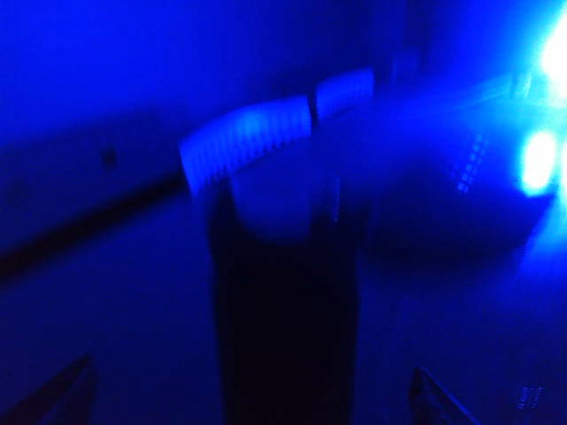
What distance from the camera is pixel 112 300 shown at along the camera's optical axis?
0.437m

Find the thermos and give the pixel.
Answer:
(284,327)

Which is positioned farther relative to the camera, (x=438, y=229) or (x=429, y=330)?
(x=438, y=229)

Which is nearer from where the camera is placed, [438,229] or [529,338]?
[529,338]

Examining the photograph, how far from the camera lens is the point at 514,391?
0.314 m

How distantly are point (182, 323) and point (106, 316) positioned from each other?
82mm

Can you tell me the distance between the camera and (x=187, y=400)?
0.316 m

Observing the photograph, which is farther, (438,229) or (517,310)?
(438,229)

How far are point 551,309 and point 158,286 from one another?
41.1 centimetres

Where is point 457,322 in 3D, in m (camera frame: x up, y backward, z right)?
(-0.106, -0.386, 0.161)

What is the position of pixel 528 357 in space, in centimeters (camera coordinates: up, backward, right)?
(-12.5, -34.5, 20.5)

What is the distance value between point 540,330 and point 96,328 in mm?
421

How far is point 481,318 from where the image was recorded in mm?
391

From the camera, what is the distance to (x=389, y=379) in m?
0.328

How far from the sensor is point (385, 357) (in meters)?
0.350

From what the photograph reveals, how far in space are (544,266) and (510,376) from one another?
0.193 metres

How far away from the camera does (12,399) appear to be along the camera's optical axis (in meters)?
0.321

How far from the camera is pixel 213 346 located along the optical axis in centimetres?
36.8
